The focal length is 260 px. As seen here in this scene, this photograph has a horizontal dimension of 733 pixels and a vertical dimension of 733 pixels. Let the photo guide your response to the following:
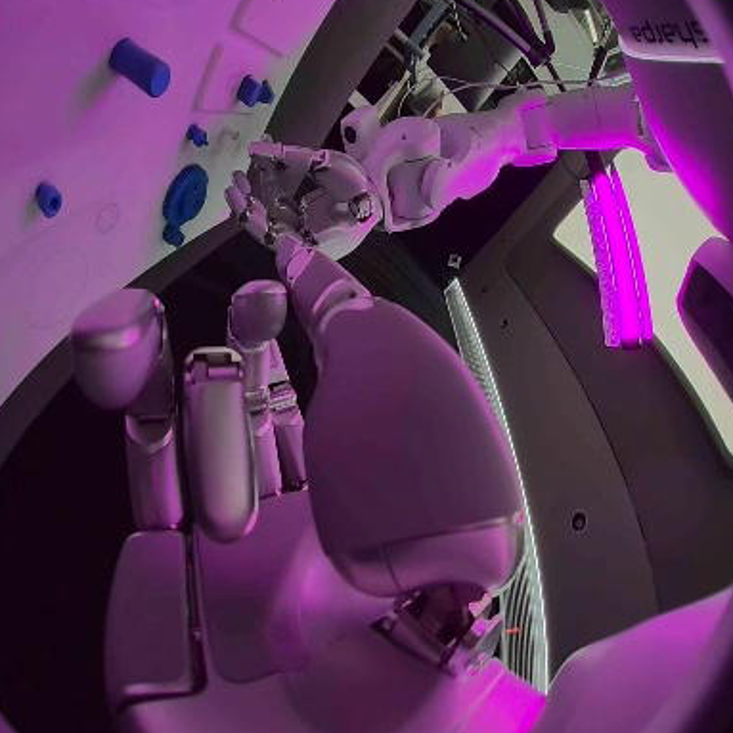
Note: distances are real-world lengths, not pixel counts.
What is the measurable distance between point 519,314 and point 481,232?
1.097 metres

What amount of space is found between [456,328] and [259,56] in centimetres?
249.4

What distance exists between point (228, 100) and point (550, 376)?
6.407ft

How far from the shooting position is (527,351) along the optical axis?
5.753 ft

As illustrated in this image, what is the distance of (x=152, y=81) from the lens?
62 mm

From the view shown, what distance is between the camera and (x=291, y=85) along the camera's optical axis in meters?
0.281

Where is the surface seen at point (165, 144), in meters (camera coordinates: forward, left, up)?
(0.144, 0.169, 0.153)

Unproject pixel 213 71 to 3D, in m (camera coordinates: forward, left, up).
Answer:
(0.131, 0.120, 0.197)

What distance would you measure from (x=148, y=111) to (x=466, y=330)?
2.491m

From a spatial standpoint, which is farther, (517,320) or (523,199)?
(523,199)

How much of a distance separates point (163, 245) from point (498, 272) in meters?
2.683

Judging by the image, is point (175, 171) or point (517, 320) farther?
point (517, 320)

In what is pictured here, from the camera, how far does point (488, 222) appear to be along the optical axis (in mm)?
2586

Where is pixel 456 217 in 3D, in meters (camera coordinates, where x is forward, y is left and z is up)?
(2.580, -1.020, 1.274)

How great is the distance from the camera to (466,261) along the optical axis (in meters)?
2.767

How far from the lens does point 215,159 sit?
233mm

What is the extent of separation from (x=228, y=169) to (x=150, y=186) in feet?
0.485

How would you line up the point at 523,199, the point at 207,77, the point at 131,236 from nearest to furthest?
the point at 207,77 → the point at 131,236 → the point at 523,199

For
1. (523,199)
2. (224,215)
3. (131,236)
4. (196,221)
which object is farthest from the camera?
(523,199)

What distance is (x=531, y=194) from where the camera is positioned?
2402mm

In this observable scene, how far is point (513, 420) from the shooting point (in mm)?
1612

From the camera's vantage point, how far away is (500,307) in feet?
7.018

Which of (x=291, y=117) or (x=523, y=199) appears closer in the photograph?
(x=291, y=117)
